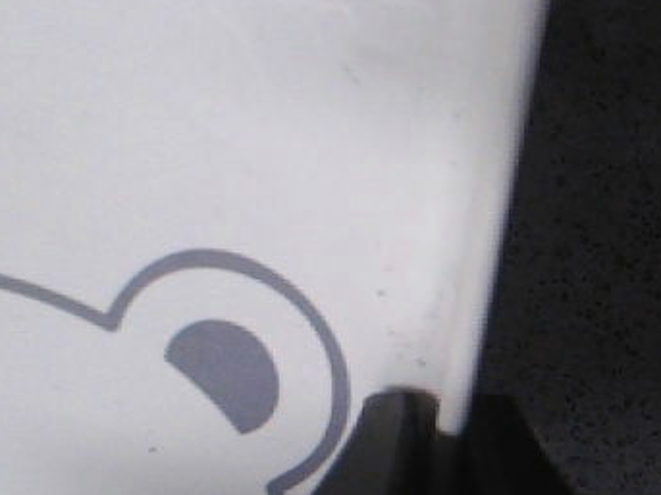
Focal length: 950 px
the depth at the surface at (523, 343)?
27.2 cm
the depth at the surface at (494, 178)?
13.1 cm
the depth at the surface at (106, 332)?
14.8 cm
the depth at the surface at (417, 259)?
13.3 cm
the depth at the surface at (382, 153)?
13.0 cm
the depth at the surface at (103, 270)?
14.8 cm
